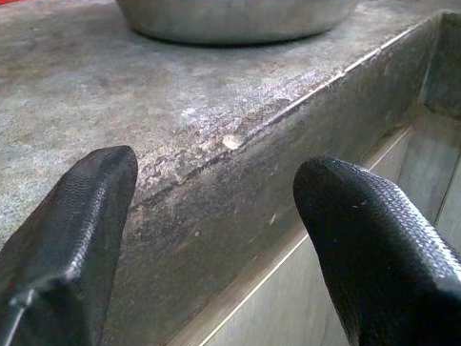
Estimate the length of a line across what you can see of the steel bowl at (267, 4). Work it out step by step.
Physical size ≈ 14.3 cm
Edges: (123, 12), (359, 0)
Apparent size = sqrt((359 - 123)^2 + (12 - 0)^2) = 236 px
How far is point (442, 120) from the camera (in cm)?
29.9
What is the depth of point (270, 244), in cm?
19.1
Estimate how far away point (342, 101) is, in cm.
19.2
